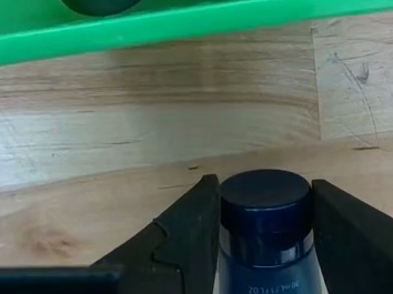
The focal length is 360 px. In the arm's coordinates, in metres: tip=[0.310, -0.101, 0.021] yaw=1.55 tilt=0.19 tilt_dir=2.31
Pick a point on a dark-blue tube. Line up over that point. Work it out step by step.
Dark-blue tube: at (264, 226)
Where the gripper would land: (265, 192)
Gap right in the image ≈ -0.003 m
Gap up in the image ≈ -0.006 m
Image right, in the arm's axes = (cos(yaw), sin(yaw)) = (cos(1.55), sin(1.55)) = (0.021, 1.000)
Image up, in the arm's axes = (-sin(yaw), cos(yaw)) = (-1.000, 0.021)
Move = gap right · image right + gap up · image up = -0.003 · (0.021, 1.000) + (-0.006) · (-1.000, 0.021) = (0.006, -0.003) m
Target = tip + move = (0.310, -0.101) + (0.006, -0.003) = (0.316, -0.104) m
Distance to move = √(0.006² + (-0.003)²) = 0.007 m
Already lined up (within 0.02 m)? 0.007 < 0.02, so yes
